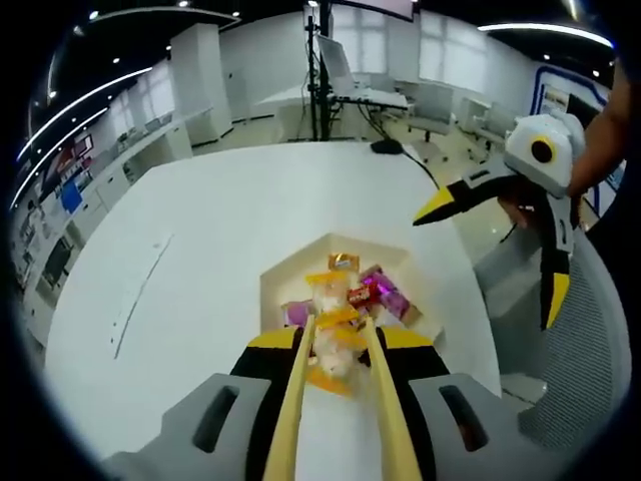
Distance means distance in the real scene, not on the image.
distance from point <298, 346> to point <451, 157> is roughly 2.85 m
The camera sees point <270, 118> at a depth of 3.91 m.
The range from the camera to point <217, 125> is 3.10 m.
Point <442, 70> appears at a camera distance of 2.82 m.
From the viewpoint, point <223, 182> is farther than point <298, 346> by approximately 0.41 m.
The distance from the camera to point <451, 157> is 2.28 m.
